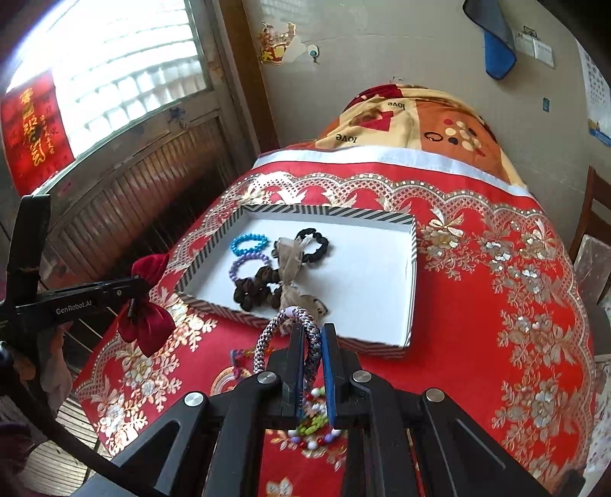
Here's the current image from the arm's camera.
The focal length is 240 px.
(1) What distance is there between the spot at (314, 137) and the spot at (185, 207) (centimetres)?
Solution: 54.8 cm
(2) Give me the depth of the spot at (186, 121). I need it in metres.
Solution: 0.511 m
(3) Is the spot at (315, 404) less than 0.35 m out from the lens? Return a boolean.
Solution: true
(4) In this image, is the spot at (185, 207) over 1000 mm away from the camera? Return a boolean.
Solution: false
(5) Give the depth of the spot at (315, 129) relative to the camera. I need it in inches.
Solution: 30.8 in
